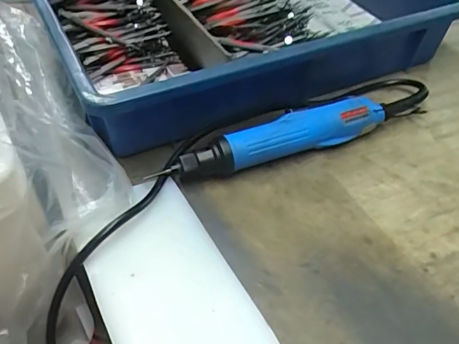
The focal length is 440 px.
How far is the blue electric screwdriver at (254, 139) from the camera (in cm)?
40.0
